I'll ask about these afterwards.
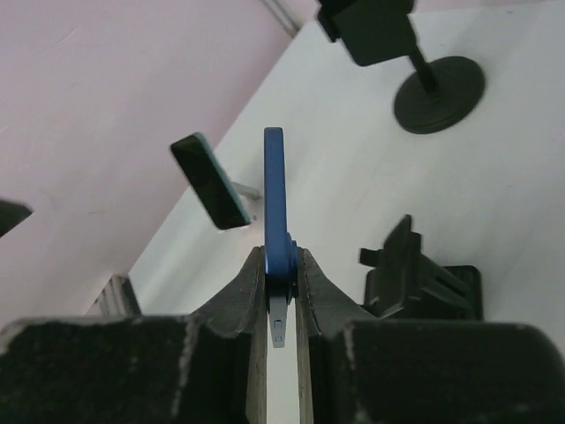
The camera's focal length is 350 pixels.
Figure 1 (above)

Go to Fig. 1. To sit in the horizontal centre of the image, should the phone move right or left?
Right
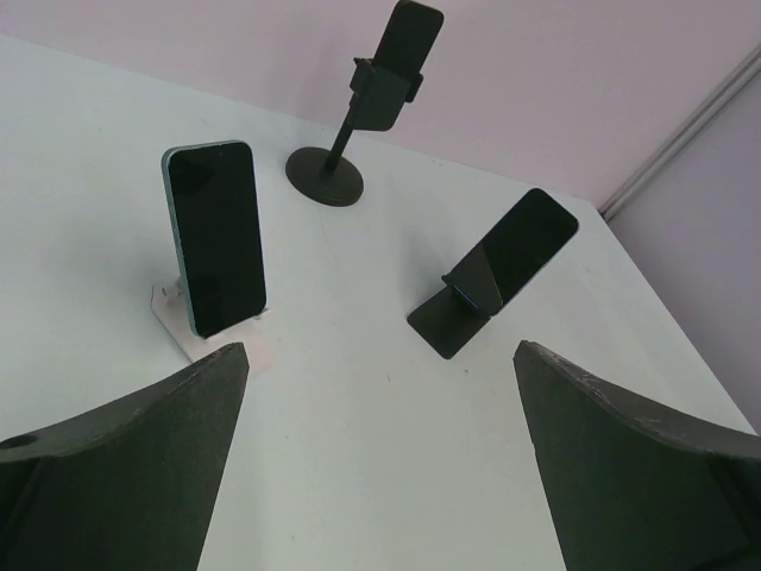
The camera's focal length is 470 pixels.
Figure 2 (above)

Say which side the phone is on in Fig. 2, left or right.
Left
